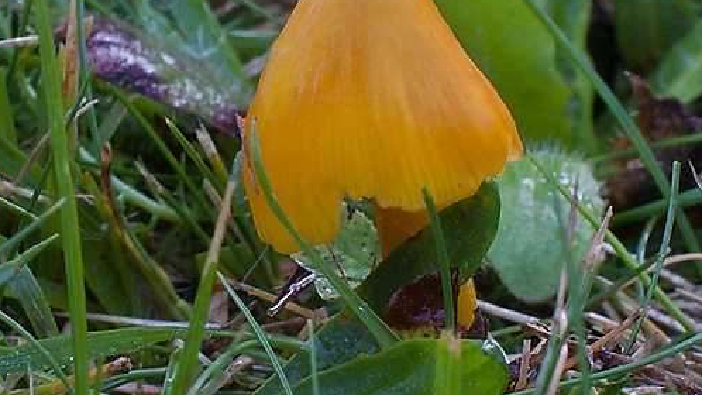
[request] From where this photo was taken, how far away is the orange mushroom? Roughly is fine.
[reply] Around 0.15 m
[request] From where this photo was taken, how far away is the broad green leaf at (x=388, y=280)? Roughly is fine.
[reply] Around 0.17 m
